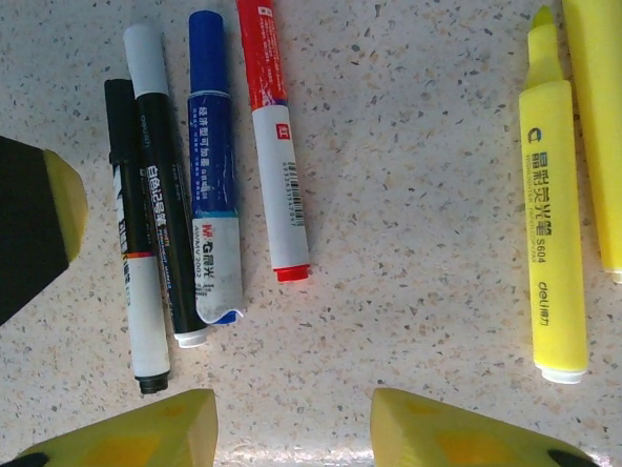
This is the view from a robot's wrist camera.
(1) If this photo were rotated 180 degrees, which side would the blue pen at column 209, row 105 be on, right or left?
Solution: right
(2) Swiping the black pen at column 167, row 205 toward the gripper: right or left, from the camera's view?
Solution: right
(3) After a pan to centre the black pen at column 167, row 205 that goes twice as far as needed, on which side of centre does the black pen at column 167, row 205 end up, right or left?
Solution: right
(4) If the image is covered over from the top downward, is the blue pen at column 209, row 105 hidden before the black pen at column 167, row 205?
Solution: yes
